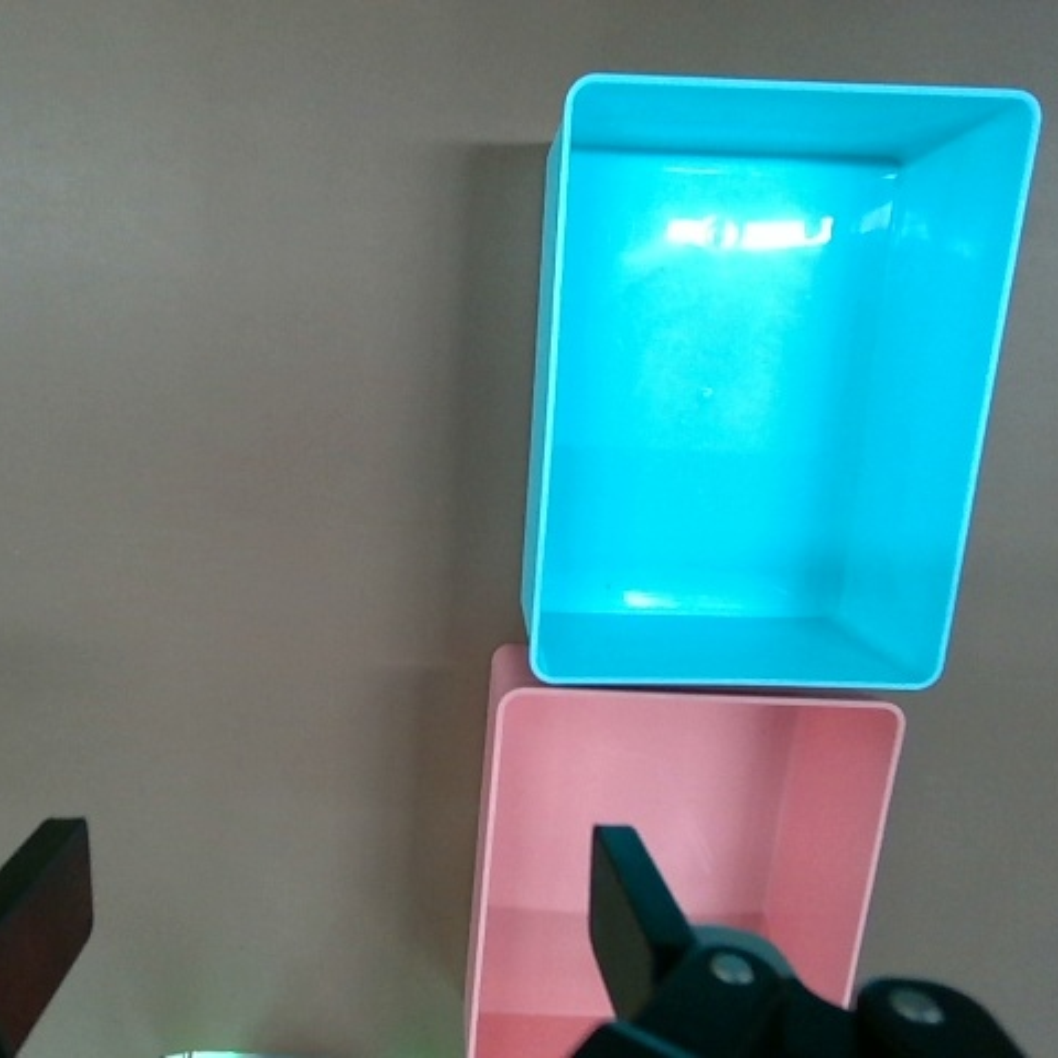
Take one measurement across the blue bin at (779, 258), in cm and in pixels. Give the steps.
Real size ~ 32.1 cm
Edges: (761, 683), (797, 83)
Size in the image = sqrt((797 - 761)**2 + (683 - 83)**2) = 601 px
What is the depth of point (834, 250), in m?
0.529
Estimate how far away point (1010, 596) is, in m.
0.579
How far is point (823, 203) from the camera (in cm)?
52.3
